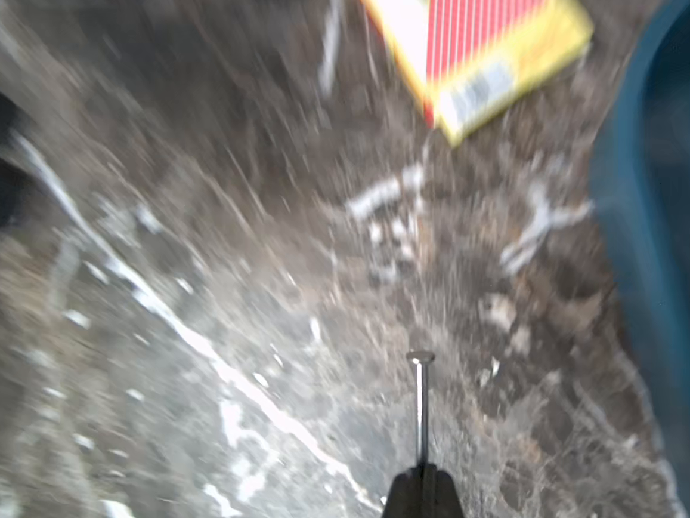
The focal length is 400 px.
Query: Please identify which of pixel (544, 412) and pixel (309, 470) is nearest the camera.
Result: Closer: pixel (544, 412)
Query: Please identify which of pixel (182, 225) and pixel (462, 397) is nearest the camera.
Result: Closer: pixel (462, 397)
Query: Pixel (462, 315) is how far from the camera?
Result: Estimated at 0.168 meters.
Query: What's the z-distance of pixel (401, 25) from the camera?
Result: 0.158 meters or so.
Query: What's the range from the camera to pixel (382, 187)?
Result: Estimated at 0.179 meters.
